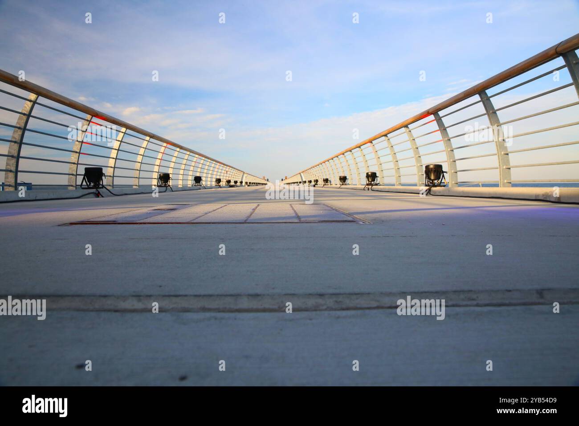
Prompt: Does the vertical railing post near (498, 141) stretch wider than 0.2 m?
Response: no

Prompt: The vertical railing post near (498, 141): how long? Reply in plain English.
Response: The span of the vertical railing post near (498, 141) along its longest direction is 1.07 m.

Prompt: How far does the camera sit from the vertical railing post near (498, 141)? Reply in plain English.
Response: In camera coordinates, the vertical railing post near (498, 141) has a depth of 4.17 m.

